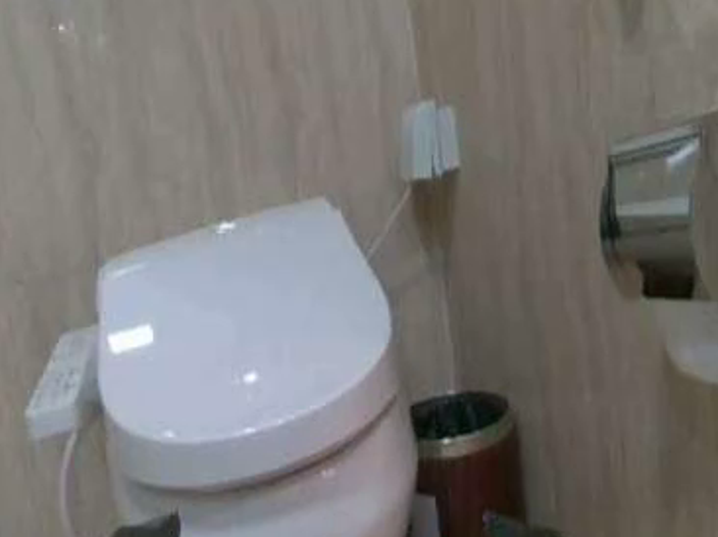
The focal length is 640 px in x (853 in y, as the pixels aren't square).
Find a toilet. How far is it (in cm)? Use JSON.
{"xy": [257, 408], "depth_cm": 61.0}
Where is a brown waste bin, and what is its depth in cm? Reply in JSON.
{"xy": [444, 516], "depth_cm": 107.6}
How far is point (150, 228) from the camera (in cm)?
122.6
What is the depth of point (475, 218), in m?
1.16
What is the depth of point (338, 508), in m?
0.61
